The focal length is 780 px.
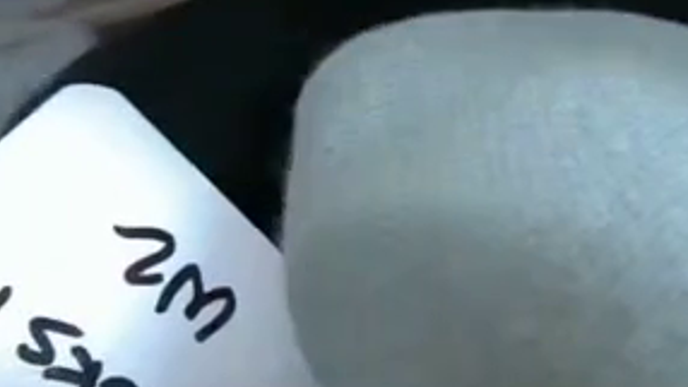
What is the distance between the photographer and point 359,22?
12.2cm

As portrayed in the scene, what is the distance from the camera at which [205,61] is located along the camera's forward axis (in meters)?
0.126

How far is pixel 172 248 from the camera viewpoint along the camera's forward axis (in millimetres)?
101

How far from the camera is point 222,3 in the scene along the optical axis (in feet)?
0.417

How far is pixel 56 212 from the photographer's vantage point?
0.102 meters

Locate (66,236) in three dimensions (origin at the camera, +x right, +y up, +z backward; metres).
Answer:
(-0.032, -0.006, -0.101)

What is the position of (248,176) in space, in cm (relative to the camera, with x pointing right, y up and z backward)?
(-1.3, 0.2, -12.2)

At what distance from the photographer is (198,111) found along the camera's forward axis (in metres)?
0.125

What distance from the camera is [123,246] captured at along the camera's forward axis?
0.332 feet

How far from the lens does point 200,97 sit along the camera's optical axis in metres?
0.126

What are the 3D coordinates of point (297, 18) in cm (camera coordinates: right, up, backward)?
(-0.6, 2.6, -12.4)

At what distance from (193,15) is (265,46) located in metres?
0.012

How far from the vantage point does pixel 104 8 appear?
0.133 metres
